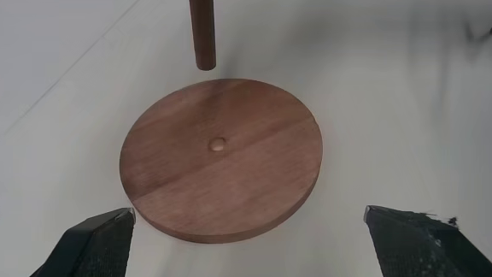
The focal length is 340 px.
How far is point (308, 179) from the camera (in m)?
0.211
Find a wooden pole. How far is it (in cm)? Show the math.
Location: (204, 14)
Endpoints: (193, 26), (214, 25)
Size in the image = sqrt((214 - 193)^2 + (26 - 25)^2) = 21 px
True size ≈ 1.3 cm
Distance = focal length * true size / size in the image = 340 * 1.3 / 21 = 21.0 cm
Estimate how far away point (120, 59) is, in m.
0.328
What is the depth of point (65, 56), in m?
0.346
